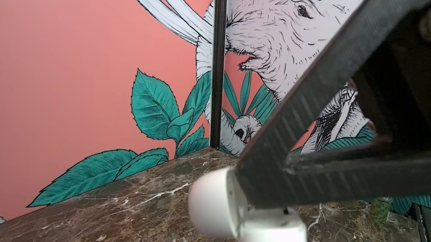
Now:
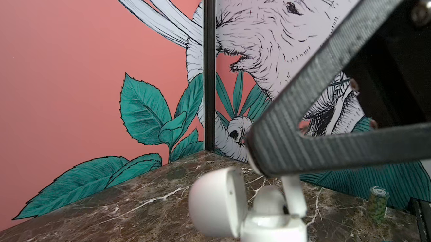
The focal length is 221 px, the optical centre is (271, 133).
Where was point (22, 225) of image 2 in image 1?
[36, 212]
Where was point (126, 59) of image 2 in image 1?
[137, 54]
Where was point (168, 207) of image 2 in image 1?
[176, 202]
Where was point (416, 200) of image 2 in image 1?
[417, 206]
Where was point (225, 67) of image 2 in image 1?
[234, 66]
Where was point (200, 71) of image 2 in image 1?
[209, 68]
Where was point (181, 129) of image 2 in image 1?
[188, 125]
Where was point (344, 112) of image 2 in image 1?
[350, 116]
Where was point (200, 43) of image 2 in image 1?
[210, 41]
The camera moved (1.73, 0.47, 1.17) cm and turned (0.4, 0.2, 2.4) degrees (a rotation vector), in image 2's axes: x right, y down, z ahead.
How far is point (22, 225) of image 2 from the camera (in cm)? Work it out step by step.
In image 1: (36, 212)
Lens distortion: small, but non-square pixels can throw off triangulation
Depth ≈ 42.5 cm
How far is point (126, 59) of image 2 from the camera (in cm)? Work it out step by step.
In image 1: (137, 54)
Lens distortion: small, but non-square pixels can throw off triangulation
Depth ≈ 59.8 cm
